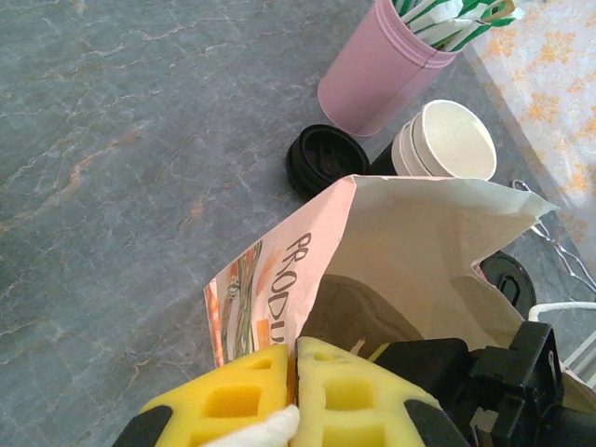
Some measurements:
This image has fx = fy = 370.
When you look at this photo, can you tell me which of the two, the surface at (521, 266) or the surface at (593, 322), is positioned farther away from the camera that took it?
surface at (593, 322)
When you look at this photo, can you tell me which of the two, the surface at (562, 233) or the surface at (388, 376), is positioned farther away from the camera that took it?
surface at (562, 233)
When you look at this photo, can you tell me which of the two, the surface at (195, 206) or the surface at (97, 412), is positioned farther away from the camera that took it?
surface at (195, 206)
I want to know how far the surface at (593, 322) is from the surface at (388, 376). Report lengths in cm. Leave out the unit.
66
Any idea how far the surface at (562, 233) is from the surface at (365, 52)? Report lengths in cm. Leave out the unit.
47
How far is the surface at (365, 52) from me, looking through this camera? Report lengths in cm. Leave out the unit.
39
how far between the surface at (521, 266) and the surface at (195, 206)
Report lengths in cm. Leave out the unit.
32
